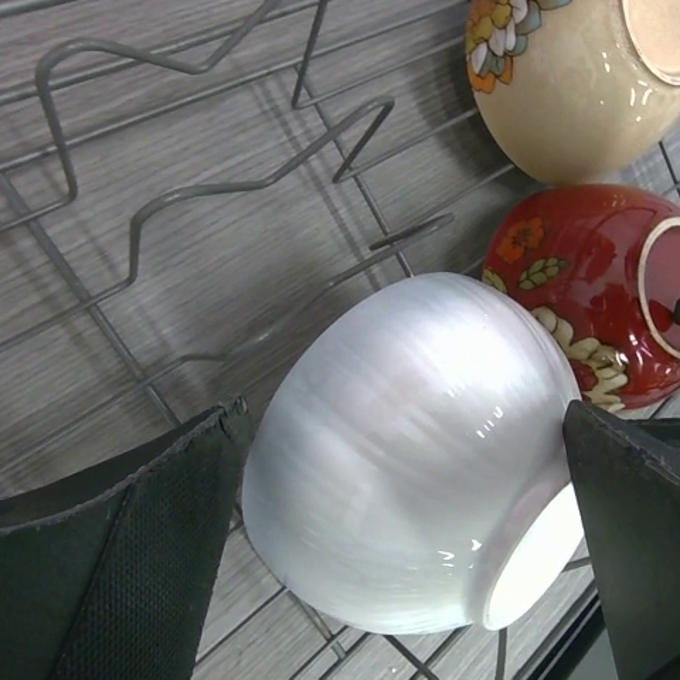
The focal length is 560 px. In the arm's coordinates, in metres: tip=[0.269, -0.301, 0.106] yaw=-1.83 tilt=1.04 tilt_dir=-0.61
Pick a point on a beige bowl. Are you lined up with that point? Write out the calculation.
Beige bowl: at (581, 81)
Where the gripper would land, going straight down: (410, 411)
Gap right in the image ≈ 0.084 m
Gap up in the image ≈ 0.123 m
Image right, in the arm's axes = (cos(yaw), sin(yaw)) = (cos(-1.83), sin(-1.83)) = (-0.256, -0.967)
Image up, in the arm's axes = (-sin(yaw), cos(yaw)) = (0.967, -0.256)
Move = gap right × image right + gap up × image up = 0.084 × (-0.256, -0.967) + 0.123 × (0.967, -0.256) = (0.097, -0.113) m
New position = tip + move = (0.269, -0.301) + (0.097, -0.113) = (0.366, -0.414) m
Distance to move = √(0.097² + (-0.113)²) = 0.149 m
Lined up (within 0.02 m)? 0.149 ≥ 0.02, so no
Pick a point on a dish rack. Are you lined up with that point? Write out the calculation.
Dish rack: at (262, 633)
Where the gripper would land, going straight down: (410, 411)
Gap right in the image ≈ -0.014 m
Gap up in the image ≈ -0.092 m
Image right, in the arm's axes = (cos(yaw), sin(yaw)) = (cos(-1.83), sin(-1.83)) = (-0.256, -0.967)
Image up, in the arm's axes = (-sin(yaw), cos(yaw)) = (0.967, -0.256)
Move = gap right × image right + gap up × image up = -0.014 × (-0.256, -0.967) + (-0.092) × (0.967, -0.256) = (-0.085, 0.037) m
New position = tip + move = (0.269, -0.301) + (-0.085, 0.037) = (0.184, -0.264) m
Distance to move = √((-0.085)² + 0.037²) = 0.093 m
Lined up (within 0.02 m)? 0.093 ≥ 0.02, so no
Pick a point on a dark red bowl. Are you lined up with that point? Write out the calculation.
Dark red bowl: at (599, 258)
Where the gripper would land, going straight down: (410, 411)
Gap right in the image ≈ 0.091 m
Gap up in the image ≈ 0.054 m
Image right, in the arm's axes = (cos(yaw), sin(yaw)) = (cos(-1.83), sin(-1.83)) = (-0.256, -0.967)
Image up, in the arm's axes = (-sin(yaw), cos(yaw)) = (0.967, -0.256)
Move = gap right × image right + gap up × image up = 0.091 × (-0.256, -0.967) + 0.054 × (0.967, -0.256) = (0.029, -0.102) m
New position = tip + move = (0.269, -0.301) + (0.029, -0.102) = (0.298, -0.403) m
Distance to move = √(0.029² + (-0.102)²) = 0.106 m
Lined up (within 0.02 m)? 0.106 ≥ 0.02, so no
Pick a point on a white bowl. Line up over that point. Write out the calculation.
White bowl: at (411, 502)
Where the gripper would land, going straight down: (410, 411)
Gap right in the image ≈ -0.007 m
Gap up in the image ≈ -0.021 m
Image right, in the arm's axes = (cos(yaw), sin(yaw)) = (cos(-1.83), sin(-1.83)) = (-0.256, -0.967)
Image up, in the arm's axes = (-sin(yaw), cos(yaw)) = (0.967, -0.256)
Move = gap right × image right + gap up × image up = -0.007 × (-0.256, -0.967) + (-0.021) × (0.967, -0.256) = (-0.019, 0.012) m
New position = tip + move = (0.269, -0.301) + (-0.019, 0.012) = (0.250, -0.289) m
Distance to move = √((-0.019)² + 0.012²) = 0.022 m
Lined up already (within 0.02 m)? 0.022 ≥ 0.02, so no
